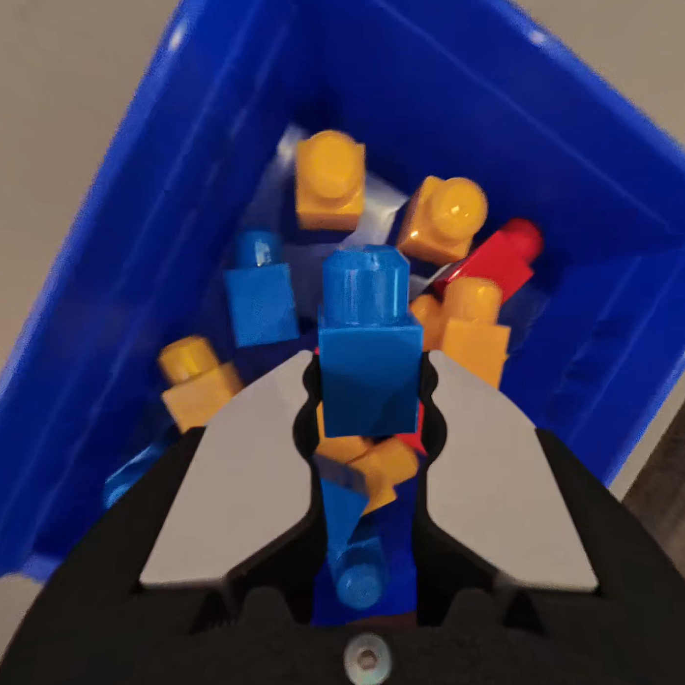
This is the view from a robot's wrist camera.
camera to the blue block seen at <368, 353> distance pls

~12.1 cm

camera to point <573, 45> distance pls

~23.9 cm

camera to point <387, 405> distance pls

~12.8 cm

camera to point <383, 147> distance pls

~23.4 cm

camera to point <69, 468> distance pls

~19.1 cm

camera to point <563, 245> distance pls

~22.3 cm

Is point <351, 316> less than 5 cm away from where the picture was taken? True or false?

False

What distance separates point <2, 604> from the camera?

~24.2 cm

